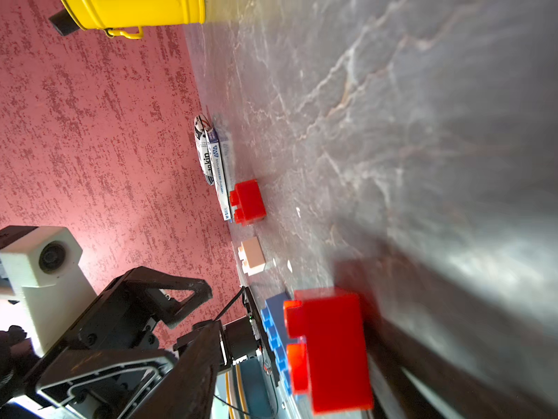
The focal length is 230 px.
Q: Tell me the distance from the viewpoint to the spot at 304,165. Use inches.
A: 4.2
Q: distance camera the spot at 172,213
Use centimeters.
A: 67.4
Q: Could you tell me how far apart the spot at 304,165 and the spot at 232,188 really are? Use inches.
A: 11.5
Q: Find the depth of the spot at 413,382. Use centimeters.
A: 7.3
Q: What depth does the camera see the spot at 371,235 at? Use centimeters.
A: 7.4
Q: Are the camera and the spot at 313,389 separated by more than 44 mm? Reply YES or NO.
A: YES
